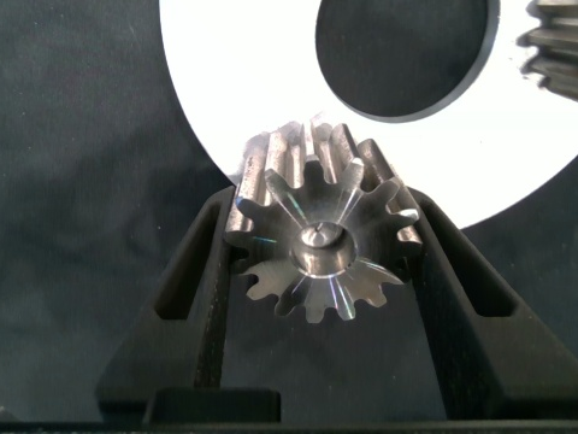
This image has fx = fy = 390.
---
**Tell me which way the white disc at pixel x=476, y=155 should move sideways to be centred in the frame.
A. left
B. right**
A. left

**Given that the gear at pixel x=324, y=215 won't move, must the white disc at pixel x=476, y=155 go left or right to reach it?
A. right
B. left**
B. left

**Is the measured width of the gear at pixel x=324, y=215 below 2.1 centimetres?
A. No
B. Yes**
A. No

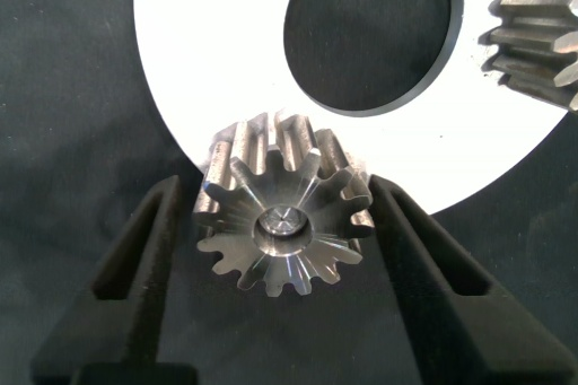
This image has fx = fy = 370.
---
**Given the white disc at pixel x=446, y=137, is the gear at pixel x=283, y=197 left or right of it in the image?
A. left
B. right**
A. left

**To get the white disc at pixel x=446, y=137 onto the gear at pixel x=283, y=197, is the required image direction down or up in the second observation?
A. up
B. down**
B. down

